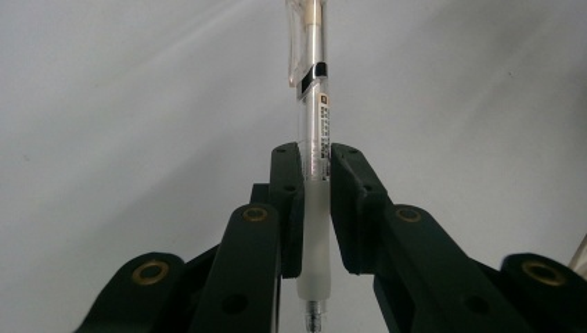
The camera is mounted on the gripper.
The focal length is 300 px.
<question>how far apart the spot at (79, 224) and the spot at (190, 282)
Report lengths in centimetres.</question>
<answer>Roughly 11.2 cm.</answer>
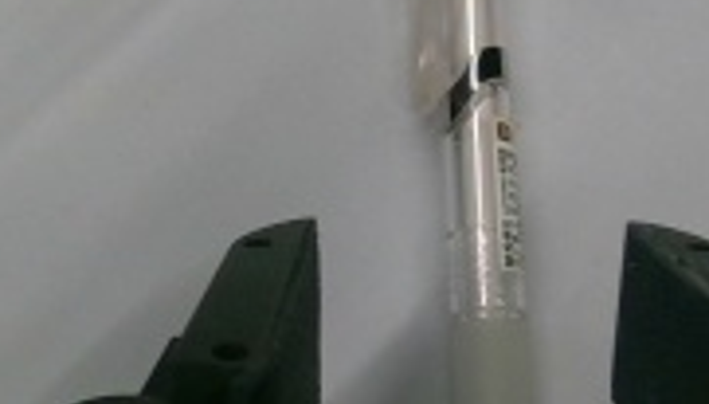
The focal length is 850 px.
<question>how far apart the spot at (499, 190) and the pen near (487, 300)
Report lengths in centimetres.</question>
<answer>Roughly 1.8 cm.</answer>
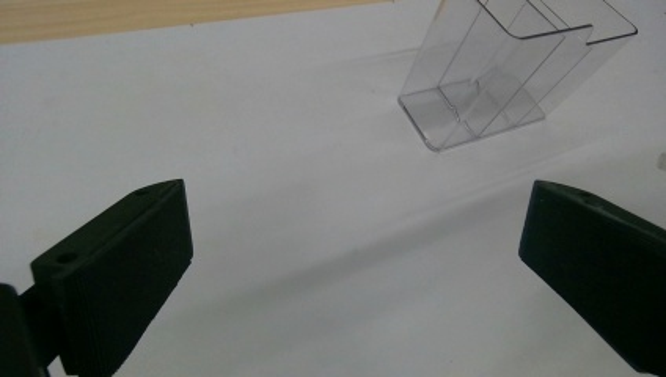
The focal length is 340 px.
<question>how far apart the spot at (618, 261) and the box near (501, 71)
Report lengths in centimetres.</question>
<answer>Roughly 15.2 cm.</answer>
